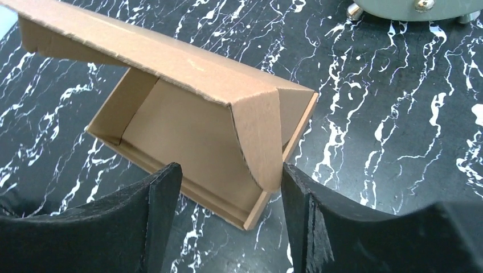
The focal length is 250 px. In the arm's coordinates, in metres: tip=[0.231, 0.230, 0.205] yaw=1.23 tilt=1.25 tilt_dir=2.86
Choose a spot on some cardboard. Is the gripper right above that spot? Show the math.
Cardboard: at (200, 112)
Going straight down, the gripper lands at: (258, 198)
Gap right in the picture ≈ -0.092 m
Gap up in the picture ≈ 0.142 m
Picture right, in the arm's axes = (cos(yaw), sin(yaw)) = (cos(1.23), sin(1.23)) = (0.334, 0.942)
Picture up, in the arm's axes = (-sin(yaw), cos(yaw)) = (-0.942, 0.334)
Move = gap right · picture right + gap up · picture up = -0.092 · (0.334, 0.942) + 0.142 · (-0.942, 0.334) = (-0.164, -0.039) m
New position = tip + move = (0.231, 0.230) + (-0.164, -0.039) = (0.067, 0.191) m
Length of the move = √((-0.164)² + (-0.039)²) = 0.169 m
Lined up (within 0.02 m)? 0.169 ≥ 0.02, so no
